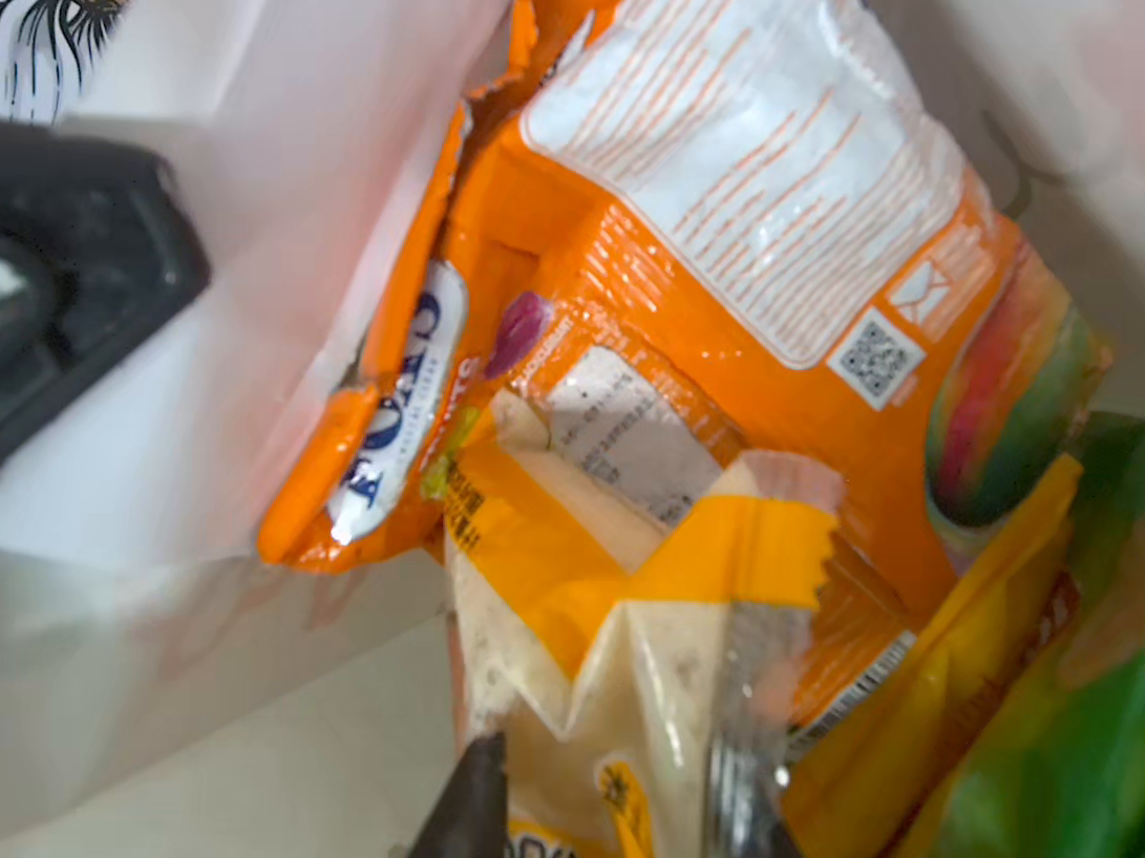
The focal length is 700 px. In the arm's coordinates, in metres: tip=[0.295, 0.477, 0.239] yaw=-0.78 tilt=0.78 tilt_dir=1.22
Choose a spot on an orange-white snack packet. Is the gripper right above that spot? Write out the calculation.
Orange-white snack packet: at (713, 251)
Where the gripper would land: (589, 778)
Gap right in the picture ≈ 0.019 m
Gap up in the picture ≈ 0.069 m
Picture right, in the arm's axes = (cos(yaw), sin(yaw)) = (cos(-0.78), sin(-0.78)) = (0.711, -0.703)
Picture up, in the arm's axes = (-sin(yaw), cos(yaw)) = (0.703, 0.711)
Move = gap right × picture right + gap up × picture up = 0.019 × (0.711, -0.703) + 0.069 × (0.703, 0.711) = (0.062, 0.036) m
New position = tip + move = (0.295, 0.477) + (0.062, 0.036) = (0.357, 0.513) m
Distance to move = √(0.062² + 0.036²) = 0.072 m
Lined up (within 0.02 m)? 0.072 ≥ 0.02, so no
